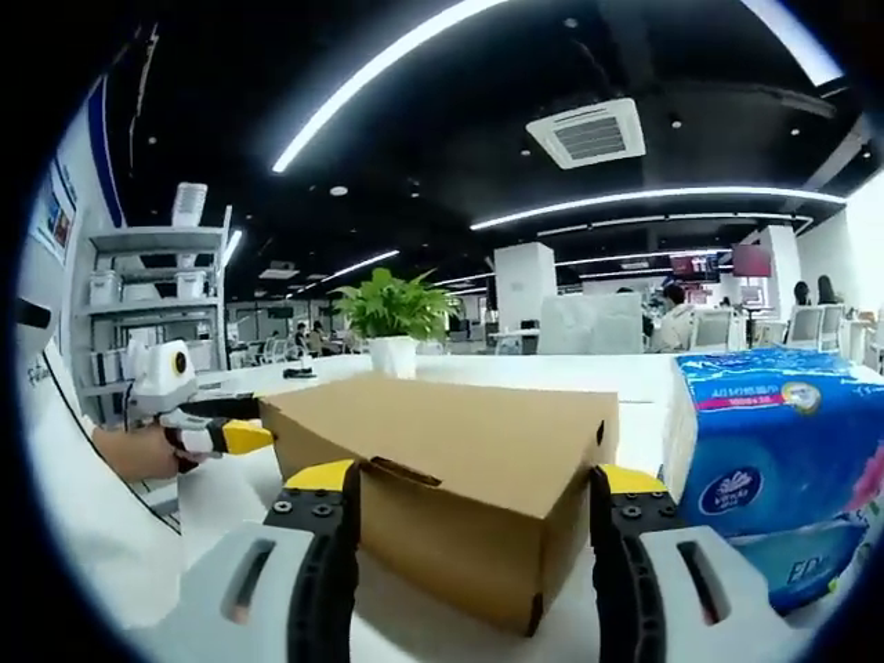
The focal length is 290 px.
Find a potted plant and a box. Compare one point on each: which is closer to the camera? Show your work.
Potted plant: at (394, 314), depth ≈ 81.3 cm
Box: at (477, 473), depth ≈ 9.9 cm
Compare the depths: 9.9 < 81.3
Answer: box
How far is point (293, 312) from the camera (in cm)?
519.4
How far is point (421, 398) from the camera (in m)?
0.21
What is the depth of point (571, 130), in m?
1.91
